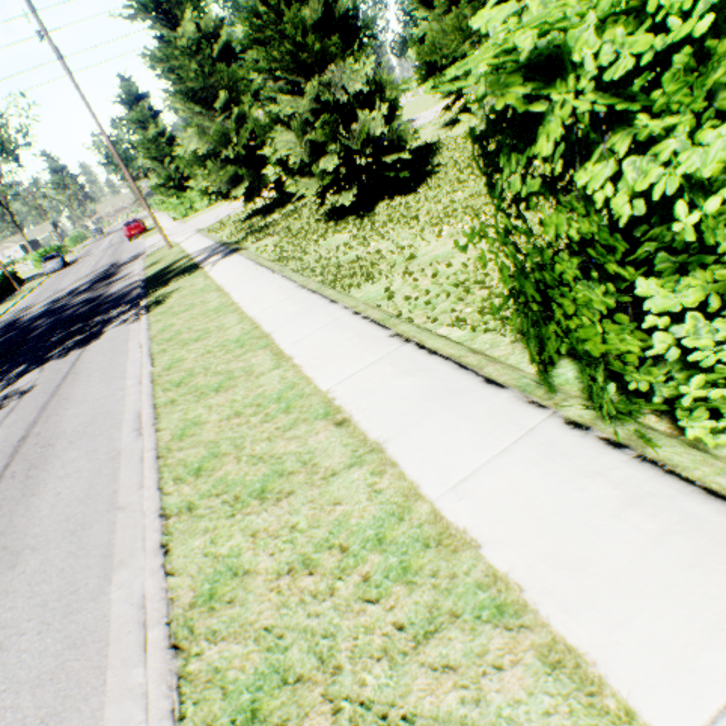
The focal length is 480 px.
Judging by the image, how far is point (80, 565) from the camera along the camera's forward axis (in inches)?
180

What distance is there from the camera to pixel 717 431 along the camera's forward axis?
3.11 metres

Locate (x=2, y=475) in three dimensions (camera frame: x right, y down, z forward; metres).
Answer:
(-5.32, 1.64, 7.19)

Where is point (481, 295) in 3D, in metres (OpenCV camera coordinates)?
(1.46, -0.84, 5.93)

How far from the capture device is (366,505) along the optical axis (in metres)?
3.64

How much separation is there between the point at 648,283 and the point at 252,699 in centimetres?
309

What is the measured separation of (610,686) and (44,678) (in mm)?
3766

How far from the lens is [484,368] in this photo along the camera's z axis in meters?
4.54

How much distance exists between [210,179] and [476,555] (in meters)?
20.2

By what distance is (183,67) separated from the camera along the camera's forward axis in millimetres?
17631

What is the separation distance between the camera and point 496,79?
7.53 ft

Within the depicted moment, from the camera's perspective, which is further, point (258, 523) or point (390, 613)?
point (258, 523)

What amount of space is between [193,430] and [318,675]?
3.67m

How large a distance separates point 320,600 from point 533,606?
1.29 m

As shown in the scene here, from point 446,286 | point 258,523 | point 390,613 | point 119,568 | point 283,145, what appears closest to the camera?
point 390,613

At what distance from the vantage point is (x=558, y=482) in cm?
316

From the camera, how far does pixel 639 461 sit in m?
3.05

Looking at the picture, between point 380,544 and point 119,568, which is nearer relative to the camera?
point 380,544

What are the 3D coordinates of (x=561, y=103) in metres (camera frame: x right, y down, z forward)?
(0.97, -1.28, 2.31)

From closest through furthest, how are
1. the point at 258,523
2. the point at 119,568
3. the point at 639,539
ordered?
the point at 639,539 < the point at 258,523 < the point at 119,568

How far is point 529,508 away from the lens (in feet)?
10.1

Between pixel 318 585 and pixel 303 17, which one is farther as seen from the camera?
pixel 303 17

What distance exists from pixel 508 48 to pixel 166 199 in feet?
145
